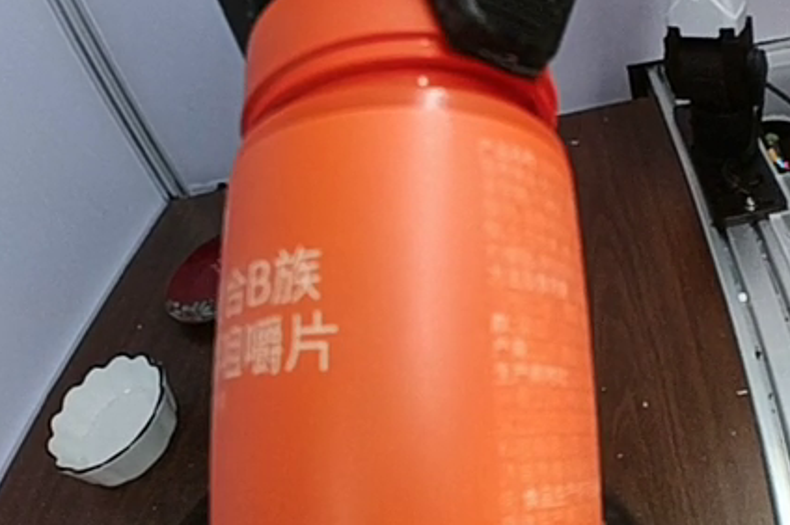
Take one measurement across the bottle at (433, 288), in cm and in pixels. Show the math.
Actual span ≈ 4.5 cm
Opposite edges: (222, 288), (584, 288)
Apparent span = 584 - 222 = 362 px
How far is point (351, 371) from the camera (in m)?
0.06
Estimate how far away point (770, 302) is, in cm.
41.2
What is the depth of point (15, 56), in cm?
70.8
